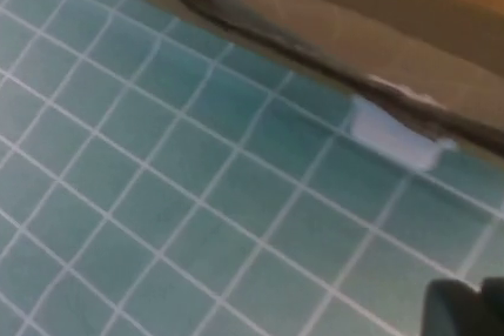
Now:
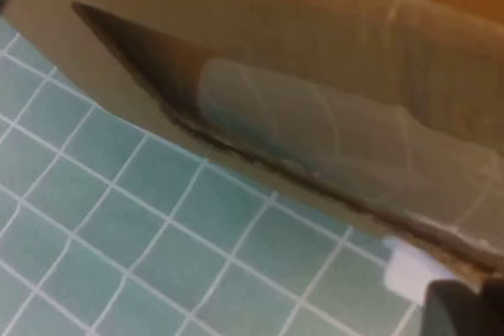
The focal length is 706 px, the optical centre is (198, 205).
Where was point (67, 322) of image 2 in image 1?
[157, 115]
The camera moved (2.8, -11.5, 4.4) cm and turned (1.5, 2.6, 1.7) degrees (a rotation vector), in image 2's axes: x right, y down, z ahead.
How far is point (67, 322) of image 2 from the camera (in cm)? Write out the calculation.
Same point in image 1: (157, 115)
Lens distortion: small
Corrected for the turn = (157, 115) rotated by (-1.5, -2.6, -1.7) degrees = (123, 135)
Parallax in y = 135 - 322 = -187 px
Pixels from centre = 135 - 205 = -70 px
Depth = (focal length * move down - pixels from centre * move ahead) / parallax = (706 * (-11.5) - (-70) * 4.4) / (-187) = (-8119 - (-308)) / (-187) = -7811 / (-187) = 41.8 cm
